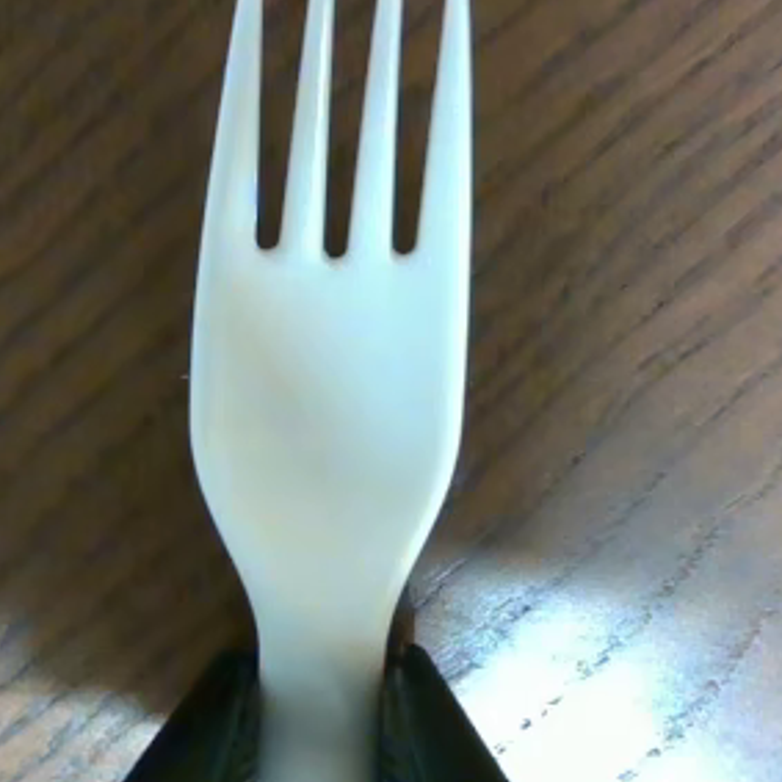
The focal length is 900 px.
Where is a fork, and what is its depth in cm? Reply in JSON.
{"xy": [330, 335], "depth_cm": 8.3}
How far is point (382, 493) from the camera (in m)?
0.084
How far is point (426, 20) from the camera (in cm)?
8.0
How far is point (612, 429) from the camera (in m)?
0.089
